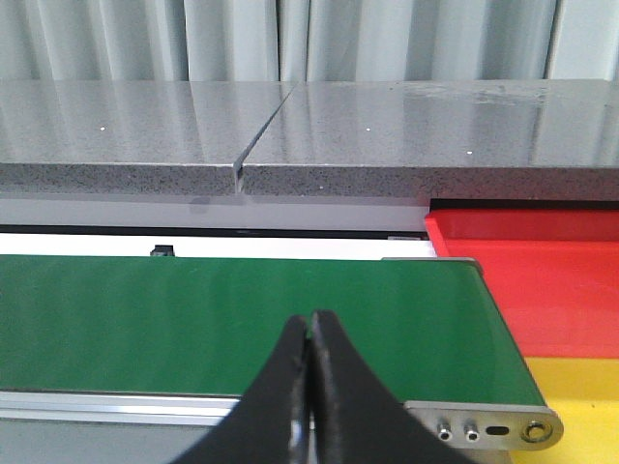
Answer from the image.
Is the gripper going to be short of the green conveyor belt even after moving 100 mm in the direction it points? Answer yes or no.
yes
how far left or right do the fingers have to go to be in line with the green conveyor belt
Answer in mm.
left 109
